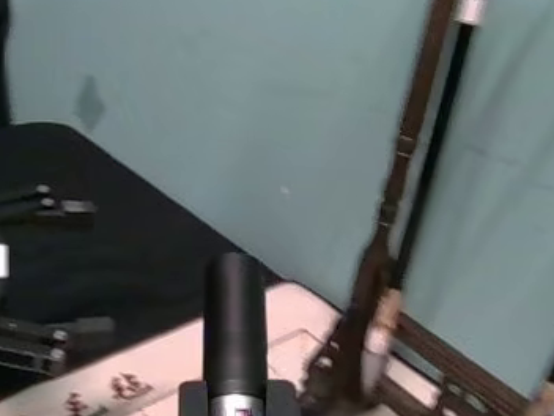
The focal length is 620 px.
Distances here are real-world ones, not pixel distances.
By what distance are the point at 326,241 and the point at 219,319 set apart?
341 mm

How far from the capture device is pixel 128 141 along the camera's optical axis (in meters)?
0.671

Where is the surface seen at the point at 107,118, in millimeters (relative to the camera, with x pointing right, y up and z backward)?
(-193, 101, -690)

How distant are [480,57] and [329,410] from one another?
23.5 cm

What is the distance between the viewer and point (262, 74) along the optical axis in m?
0.511

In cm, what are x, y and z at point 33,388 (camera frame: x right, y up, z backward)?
(-16.0, -11.9, -39.3)

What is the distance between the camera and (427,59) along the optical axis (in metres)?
0.274

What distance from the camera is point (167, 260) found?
0.538m

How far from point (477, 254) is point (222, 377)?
0.297 m

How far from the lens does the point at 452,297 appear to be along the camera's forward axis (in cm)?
44.2

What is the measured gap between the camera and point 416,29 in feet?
1.341

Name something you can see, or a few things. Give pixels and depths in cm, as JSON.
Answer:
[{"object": "marker", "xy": [233, 345], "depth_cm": 16.5}]

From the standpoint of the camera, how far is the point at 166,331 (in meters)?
0.459

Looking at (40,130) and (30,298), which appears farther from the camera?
(40,130)

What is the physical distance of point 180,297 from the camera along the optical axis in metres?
0.496

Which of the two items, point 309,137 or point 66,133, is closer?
point 309,137

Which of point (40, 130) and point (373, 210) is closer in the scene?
point (373, 210)

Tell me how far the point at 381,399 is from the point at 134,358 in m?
0.173
